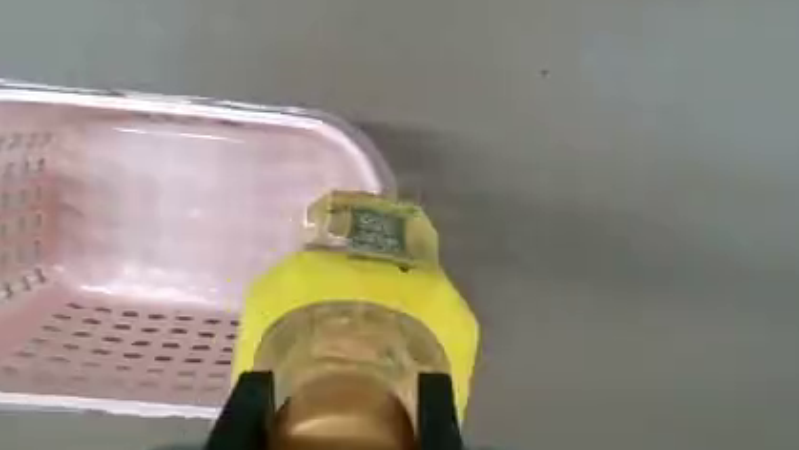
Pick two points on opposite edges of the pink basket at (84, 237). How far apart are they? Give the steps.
Actual size ~ 19.7 cm
Opposite edges: (125, 412), (150, 96)
Apparent size = sqrt((150 - 125)**2 + (412 - 96)**2) = 317 px
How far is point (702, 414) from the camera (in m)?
0.661
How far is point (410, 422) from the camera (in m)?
0.141
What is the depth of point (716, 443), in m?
0.664
